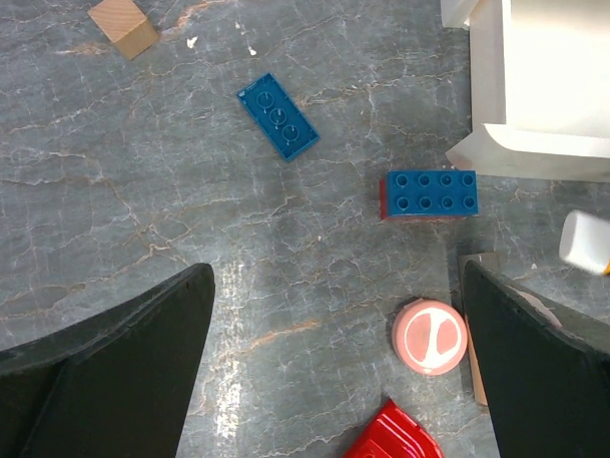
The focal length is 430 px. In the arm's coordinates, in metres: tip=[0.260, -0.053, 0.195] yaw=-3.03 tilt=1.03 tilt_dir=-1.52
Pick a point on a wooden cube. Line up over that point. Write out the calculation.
Wooden cube: pixel (121, 21)
Spot straight below the gripper: (316, 277)
Offset right in the picture ≈ -0.141 m
Offset up in the picture ≈ 0.181 m
Picture right, in the arm's axes = (cos(yaw), sin(yaw)) = (cos(-3.03), sin(-3.03)) = (-0.994, -0.111)
Picture up, in the arm's axes = (-sin(yaw), cos(yaw)) = (0.111, -0.994)
Move = offset right × picture right + offset up × picture up = -0.141 × (-0.994, -0.111) + 0.181 × (0.111, -0.994) = (0.160, -0.164) m
Goal = tip + move = (0.260, -0.053) + (0.160, -0.164) = (0.420, -0.217) m
Length of the move = √(0.160² + (-0.164)²) = 0.229 m
Lined up already (within 0.02 m)? 0.229 ≥ 0.02, so no
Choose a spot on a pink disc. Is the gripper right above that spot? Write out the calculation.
Pink disc: pixel (428, 335)
Spot straight below the gripper: (316, 277)
Offset right in the picture ≈ 0.081 m
Offset up in the picture ≈ -0.043 m
Picture right, in the arm's axes = (cos(yaw), sin(yaw)) = (cos(-3.03), sin(-3.03)) = (-0.994, -0.111)
Picture up, in the arm's axes = (-sin(yaw), cos(yaw)) = (0.111, -0.994)
Move = offset right × picture right + offset up × picture up = 0.081 × (-0.994, -0.111) + (-0.043) × (0.111, -0.994) = (-0.085, 0.034) m
Goal = tip + move = (0.260, -0.053) + (-0.085, 0.034) = (0.175, -0.019) m
Length of the move = √((-0.085)² + 0.034²) = 0.092 m
Lined up (within 0.02 m)? 0.092 ≥ 0.02, so no
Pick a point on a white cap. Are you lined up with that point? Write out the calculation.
White cap: pixel (587, 242)
Spot straight below the gripper: (316, 277)
Offset right in the picture ≈ 0.166 m
Offset up in the picture ≈ 0.020 m
Picture right, in the arm's axes = (cos(yaw), sin(yaw)) = (cos(-3.03), sin(-3.03)) = (-0.994, -0.111)
Picture up, in the arm's axes = (-sin(yaw), cos(yaw)) = (0.111, -0.994)
Move = offset right × picture right + offset up × picture up = 0.166 × (-0.994, -0.111) + 0.020 × (0.111, -0.994) = (-0.163, -0.038) m
Goal = tip + move = (0.260, -0.053) + (-0.163, -0.038) = (0.097, -0.091) m
Length of the move = √((-0.163)² + (-0.038)²) = 0.167 m
Lined up (within 0.02 m)? 0.167 ≥ 0.02, so no
